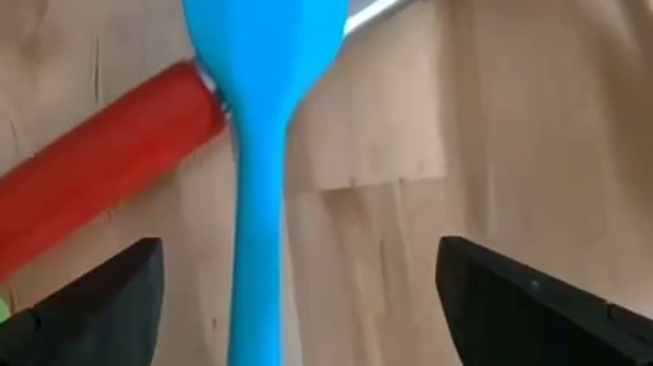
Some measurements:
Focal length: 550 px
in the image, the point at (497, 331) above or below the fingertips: Below.
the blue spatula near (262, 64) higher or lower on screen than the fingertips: Higher.
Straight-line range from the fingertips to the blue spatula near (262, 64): 4.5 centimeters.
